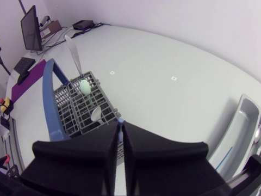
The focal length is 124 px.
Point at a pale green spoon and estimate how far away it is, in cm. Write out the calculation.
Pixel: (84, 86)
Edges: (81, 79), (91, 104)
Apparent size = √((91 - 81)² + (104 - 79)²) = 27 px
Real size ≈ 5.6 cm
Depth = focal length · real size / apparent size = 124 · 5.6 / 27 = 25.7 cm
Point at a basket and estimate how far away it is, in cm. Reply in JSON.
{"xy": [77, 111], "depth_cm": 24.0}
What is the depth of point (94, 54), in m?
0.613
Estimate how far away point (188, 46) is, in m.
0.504
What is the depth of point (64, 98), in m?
0.274
